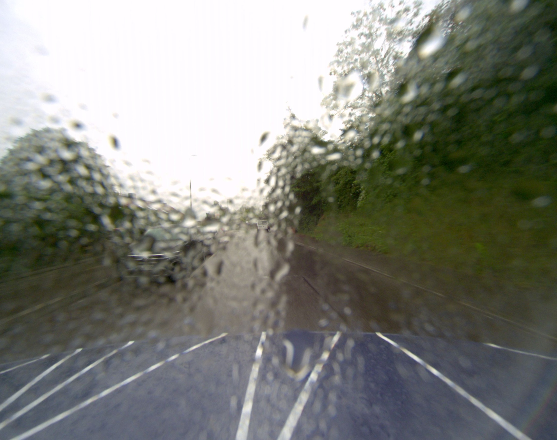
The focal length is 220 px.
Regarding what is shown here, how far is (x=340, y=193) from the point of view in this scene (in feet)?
42.2

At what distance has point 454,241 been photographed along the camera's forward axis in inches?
238

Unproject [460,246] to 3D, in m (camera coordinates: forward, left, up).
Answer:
(5.89, -4.55, -0.66)

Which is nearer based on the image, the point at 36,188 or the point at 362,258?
the point at 36,188

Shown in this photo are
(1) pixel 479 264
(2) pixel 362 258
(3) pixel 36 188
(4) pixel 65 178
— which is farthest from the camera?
(2) pixel 362 258

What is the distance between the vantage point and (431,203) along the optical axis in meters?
7.37

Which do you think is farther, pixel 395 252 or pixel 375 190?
pixel 375 190

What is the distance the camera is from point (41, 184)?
5755 millimetres

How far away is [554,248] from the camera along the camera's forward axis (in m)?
4.22

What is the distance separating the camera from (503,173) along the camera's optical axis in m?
5.58

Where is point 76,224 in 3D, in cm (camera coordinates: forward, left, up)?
(625, 603, -15)

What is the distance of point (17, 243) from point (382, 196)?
1169 centimetres

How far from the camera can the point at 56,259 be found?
664cm

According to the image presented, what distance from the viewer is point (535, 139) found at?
446 centimetres

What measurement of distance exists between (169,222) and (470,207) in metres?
14.1

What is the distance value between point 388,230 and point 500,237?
389cm

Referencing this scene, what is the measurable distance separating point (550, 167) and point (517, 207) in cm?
89

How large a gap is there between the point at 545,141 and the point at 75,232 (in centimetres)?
1107

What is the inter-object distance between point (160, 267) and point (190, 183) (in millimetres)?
16071

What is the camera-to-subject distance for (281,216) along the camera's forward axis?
33.7 m

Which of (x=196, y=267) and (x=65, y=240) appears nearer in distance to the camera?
(x=65, y=240)

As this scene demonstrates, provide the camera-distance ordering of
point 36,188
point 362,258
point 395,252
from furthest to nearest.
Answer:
point 362,258 > point 395,252 > point 36,188

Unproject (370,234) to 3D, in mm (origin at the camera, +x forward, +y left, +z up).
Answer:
(9755, -3902, -620)
